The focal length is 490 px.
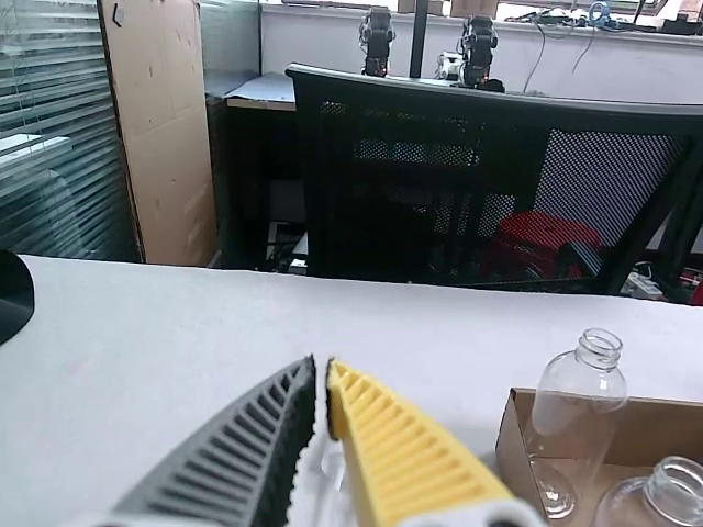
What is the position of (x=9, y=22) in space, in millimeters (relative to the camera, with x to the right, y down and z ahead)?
(-483, -340, 686)

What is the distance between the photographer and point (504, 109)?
66.1 centimetres

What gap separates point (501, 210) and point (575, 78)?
1.502 meters

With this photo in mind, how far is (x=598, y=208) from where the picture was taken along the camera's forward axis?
0.753 metres

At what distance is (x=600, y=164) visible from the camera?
0.714 metres

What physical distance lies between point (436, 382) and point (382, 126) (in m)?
0.444

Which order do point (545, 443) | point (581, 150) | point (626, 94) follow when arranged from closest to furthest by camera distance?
point (545, 443)
point (581, 150)
point (626, 94)

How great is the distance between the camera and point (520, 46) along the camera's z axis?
1948 mm

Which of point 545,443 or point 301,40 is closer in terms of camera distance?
point 545,443

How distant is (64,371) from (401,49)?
174.3 cm

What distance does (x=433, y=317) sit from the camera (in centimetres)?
51.3

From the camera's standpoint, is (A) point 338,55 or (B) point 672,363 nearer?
(B) point 672,363

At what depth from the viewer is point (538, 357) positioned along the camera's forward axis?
464mm

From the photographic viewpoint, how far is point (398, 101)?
27.14 inches

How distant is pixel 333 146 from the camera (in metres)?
0.770

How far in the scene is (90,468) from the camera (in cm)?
32.9

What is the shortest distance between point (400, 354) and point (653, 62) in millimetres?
2008

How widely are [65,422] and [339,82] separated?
0.534 m

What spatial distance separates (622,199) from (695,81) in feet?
5.262

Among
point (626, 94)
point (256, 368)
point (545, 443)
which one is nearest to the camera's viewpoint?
point (545, 443)

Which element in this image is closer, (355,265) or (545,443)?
(545,443)

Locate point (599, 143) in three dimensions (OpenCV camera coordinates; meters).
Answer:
(0.343, -0.171, 0.697)

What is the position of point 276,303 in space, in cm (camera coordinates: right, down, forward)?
(-8.2, 4.0, 52.0)
